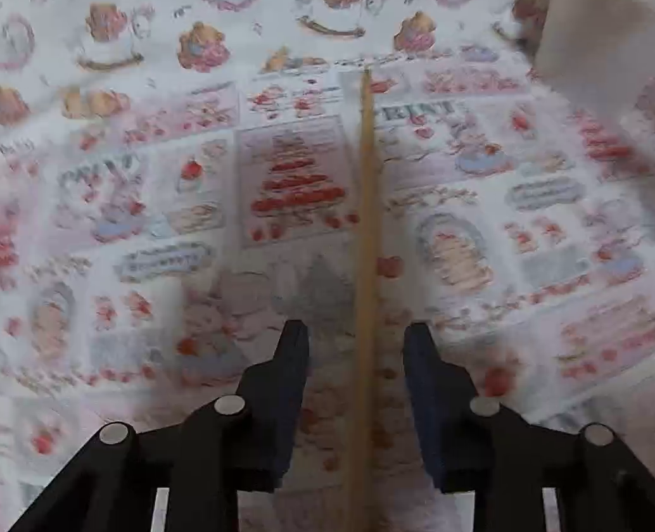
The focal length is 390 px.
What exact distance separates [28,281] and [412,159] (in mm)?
198

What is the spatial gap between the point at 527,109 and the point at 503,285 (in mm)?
120

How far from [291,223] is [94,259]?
0.308ft

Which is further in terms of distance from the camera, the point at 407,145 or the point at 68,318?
the point at 407,145

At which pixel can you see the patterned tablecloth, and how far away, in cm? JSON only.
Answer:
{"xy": [99, 125], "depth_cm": 20.0}

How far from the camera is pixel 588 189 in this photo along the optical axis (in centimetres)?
16.0

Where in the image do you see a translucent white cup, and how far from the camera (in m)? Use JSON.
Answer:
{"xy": [607, 18], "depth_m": 0.135}

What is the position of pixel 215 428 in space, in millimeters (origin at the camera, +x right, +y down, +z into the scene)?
(-23, 34, 73)

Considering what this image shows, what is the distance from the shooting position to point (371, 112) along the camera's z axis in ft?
0.627

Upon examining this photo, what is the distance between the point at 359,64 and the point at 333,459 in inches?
8.21

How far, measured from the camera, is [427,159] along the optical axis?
17.3cm

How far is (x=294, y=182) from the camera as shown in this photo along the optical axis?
0.170 m

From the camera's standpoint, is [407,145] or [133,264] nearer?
[133,264]

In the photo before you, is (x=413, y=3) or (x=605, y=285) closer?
(x=605, y=285)

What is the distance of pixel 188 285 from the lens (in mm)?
147

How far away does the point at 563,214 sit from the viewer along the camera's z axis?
154mm

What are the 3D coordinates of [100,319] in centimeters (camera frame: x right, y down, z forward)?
(-9.4, 2.4, 14.1)

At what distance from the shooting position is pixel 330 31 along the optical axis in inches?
7.83

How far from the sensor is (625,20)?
0.418 feet
